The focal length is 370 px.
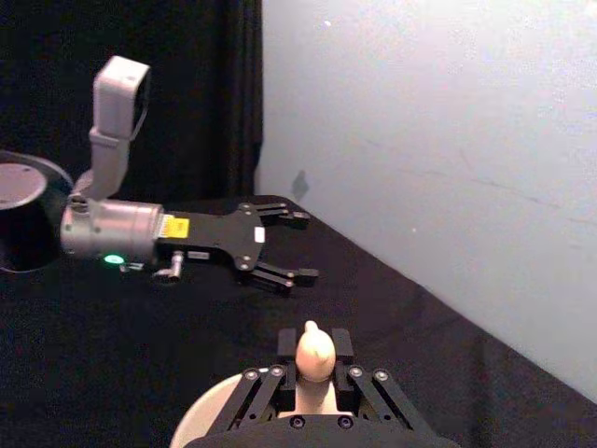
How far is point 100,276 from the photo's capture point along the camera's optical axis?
1.697 ft

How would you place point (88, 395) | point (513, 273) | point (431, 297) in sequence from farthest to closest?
point (431, 297)
point (513, 273)
point (88, 395)

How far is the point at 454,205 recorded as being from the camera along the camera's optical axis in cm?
48.9

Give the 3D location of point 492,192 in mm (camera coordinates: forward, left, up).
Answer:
(441, -237, 38)

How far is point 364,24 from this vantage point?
58.7 centimetres

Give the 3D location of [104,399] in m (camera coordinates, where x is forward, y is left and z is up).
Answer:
(0.326, 0.172, -0.158)

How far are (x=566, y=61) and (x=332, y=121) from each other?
39.3 cm

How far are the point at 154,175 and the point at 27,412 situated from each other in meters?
0.664

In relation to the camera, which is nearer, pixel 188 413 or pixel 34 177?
pixel 188 413

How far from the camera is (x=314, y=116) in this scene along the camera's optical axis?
74.2 cm

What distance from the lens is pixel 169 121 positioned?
870 millimetres

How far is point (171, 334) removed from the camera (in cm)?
41.8

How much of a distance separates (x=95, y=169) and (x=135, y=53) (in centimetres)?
64.3

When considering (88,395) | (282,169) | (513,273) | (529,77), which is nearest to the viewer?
(88,395)

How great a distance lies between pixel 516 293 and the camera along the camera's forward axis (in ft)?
1.412

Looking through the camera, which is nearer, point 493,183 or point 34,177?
point 34,177

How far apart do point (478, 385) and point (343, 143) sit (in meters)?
0.447

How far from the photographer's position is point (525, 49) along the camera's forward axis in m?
0.387

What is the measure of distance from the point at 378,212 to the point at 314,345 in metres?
0.497

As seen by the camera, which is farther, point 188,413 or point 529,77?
point 529,77

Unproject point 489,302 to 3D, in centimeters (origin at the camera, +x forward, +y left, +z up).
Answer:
(46.2, -24.5, -10.0)

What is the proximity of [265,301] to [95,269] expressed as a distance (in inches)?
10.21

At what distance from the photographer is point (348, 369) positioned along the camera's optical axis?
141 mm
